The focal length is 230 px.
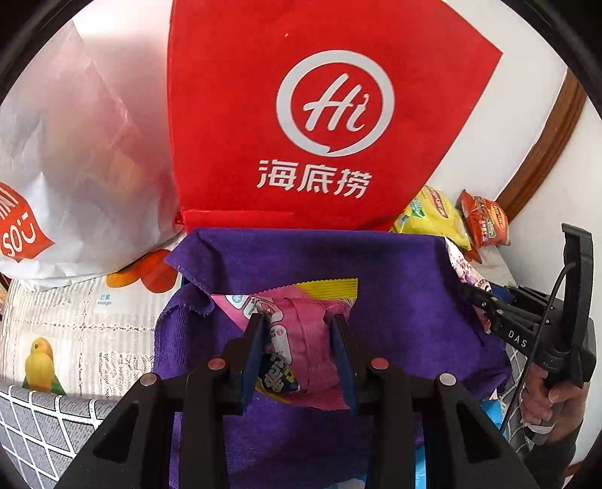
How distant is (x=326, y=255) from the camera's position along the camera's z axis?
229 mm

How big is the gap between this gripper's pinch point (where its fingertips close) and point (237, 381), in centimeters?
6.5

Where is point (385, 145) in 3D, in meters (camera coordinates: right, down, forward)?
(0.070, -0.091, 0.157)

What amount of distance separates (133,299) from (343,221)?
21.3 cm

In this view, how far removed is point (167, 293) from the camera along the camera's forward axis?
0.185 metres

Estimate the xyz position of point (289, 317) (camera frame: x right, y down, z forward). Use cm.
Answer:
(-0.4, 2.8, 11.3)

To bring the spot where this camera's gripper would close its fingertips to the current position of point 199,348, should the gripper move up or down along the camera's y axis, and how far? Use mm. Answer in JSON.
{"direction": "down", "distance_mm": 26}

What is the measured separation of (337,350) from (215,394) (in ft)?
0.194

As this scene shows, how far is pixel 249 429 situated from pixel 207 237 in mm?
156

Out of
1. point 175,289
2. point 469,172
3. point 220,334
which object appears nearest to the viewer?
point 220,334

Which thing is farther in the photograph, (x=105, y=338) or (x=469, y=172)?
(x=469, y=172)

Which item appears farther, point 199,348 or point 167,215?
point 167,215

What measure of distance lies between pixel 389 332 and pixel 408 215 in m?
0.148

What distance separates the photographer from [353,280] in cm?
16.5

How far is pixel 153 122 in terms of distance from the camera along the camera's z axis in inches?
6.42

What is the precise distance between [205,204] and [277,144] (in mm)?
79

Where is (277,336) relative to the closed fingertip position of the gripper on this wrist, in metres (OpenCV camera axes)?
(-0.009, 0.001, -0.023)

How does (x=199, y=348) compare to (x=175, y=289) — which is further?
(x=175, y=289)

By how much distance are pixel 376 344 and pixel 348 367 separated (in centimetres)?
13.3

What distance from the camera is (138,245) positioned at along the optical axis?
0.179m

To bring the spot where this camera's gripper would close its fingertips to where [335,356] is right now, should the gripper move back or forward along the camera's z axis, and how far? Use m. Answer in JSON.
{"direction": "back", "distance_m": 0.028}

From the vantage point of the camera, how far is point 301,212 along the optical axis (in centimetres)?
20.5

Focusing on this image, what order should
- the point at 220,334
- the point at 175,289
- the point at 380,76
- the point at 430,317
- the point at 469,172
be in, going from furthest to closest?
the point at 469,172
the point at 430,317
the point at 175,289
the point at 220,334
the point at 380,76

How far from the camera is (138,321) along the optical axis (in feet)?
0.530

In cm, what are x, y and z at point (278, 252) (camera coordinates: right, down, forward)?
(-1.7, -0.8, 21.6)

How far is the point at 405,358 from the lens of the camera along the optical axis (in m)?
0.188

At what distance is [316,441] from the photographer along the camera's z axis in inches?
5.20
